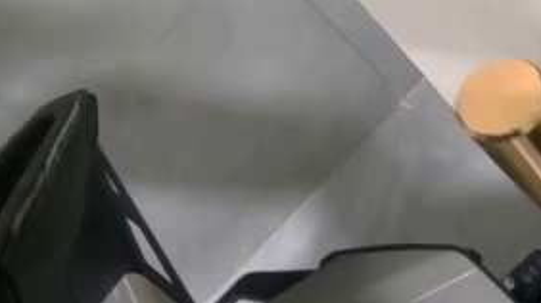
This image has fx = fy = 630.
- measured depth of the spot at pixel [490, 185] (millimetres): 827
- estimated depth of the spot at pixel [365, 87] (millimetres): 871
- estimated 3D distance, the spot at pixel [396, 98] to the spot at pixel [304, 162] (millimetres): 164
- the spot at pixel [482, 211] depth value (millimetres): 835
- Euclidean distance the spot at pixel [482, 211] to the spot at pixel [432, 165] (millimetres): 105
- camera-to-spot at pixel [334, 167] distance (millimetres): 958
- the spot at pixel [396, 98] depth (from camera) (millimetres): 900
